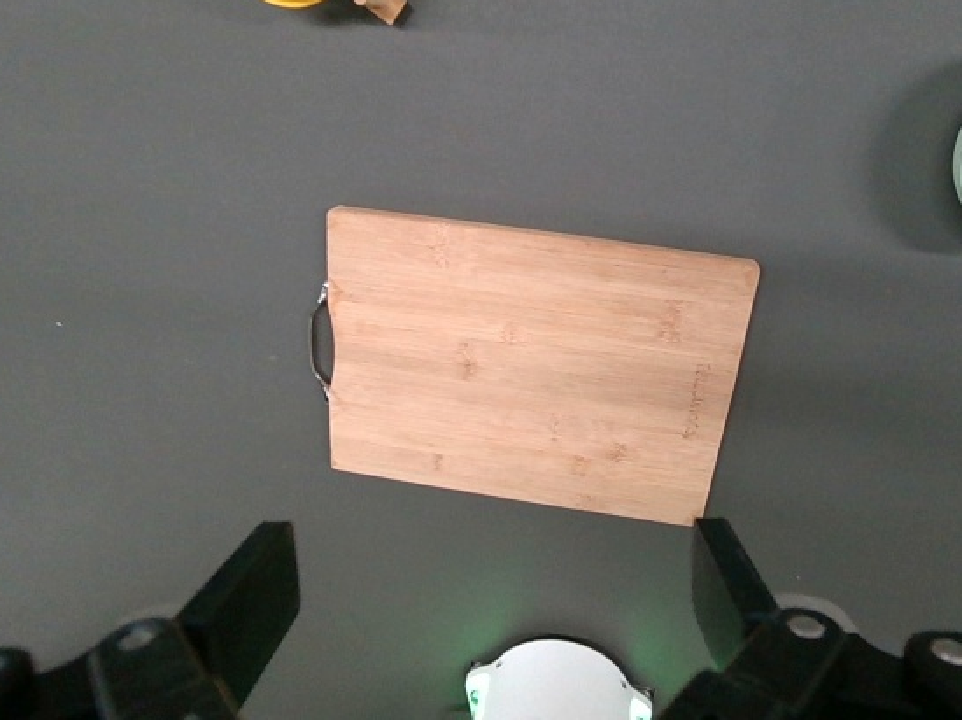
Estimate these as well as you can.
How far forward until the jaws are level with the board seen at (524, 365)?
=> I'd say 15.2 in.
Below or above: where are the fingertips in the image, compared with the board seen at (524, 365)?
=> In the image, the fingertips are below the board seen at (524, 365).
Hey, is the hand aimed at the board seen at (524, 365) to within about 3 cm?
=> yes
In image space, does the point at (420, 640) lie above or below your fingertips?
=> The point at (420, 640) appears below the fingertips in the image.
